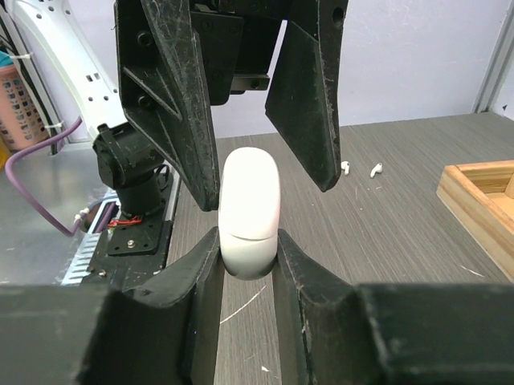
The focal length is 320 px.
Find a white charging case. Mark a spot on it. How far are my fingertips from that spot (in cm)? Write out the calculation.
Where the fingertips would meet: at (248, 233), depth: about 14.9 cm
White charging case: at (249, 212), depth: about 10.4 cm
Ahead = object depth - fingertip depth = 10.4 - 14.9 = -4.5 cm
Right of the fingertips: about 0.1 cm
Down from the fingertips: about -1.3 cm
Distance = sqrt(ahead^2 + right^2 + down^2) = sqrt((-4.5)^2 + 0.1^2 + (-1.3)^2) = 4.7 cm
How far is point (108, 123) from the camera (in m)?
0.395
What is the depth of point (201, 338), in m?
0.081
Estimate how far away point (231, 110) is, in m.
0.732
